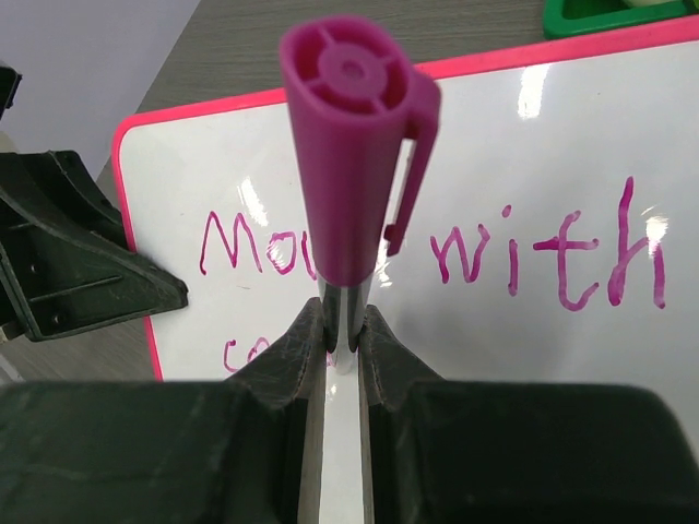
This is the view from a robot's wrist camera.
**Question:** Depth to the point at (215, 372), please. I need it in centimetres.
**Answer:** 23.6 centimetres from the camera.

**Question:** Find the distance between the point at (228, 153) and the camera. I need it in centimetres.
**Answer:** Approximately 19.1 centimetres.

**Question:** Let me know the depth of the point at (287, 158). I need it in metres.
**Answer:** The point at (287, 158) sits about 0.176 metres away.

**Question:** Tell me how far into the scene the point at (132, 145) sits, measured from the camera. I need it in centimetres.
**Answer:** That's 22.4 centimetres.

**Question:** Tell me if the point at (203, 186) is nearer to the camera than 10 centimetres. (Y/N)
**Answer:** N

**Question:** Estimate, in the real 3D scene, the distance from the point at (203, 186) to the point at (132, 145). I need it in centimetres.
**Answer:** Around 5.4 centimetres.

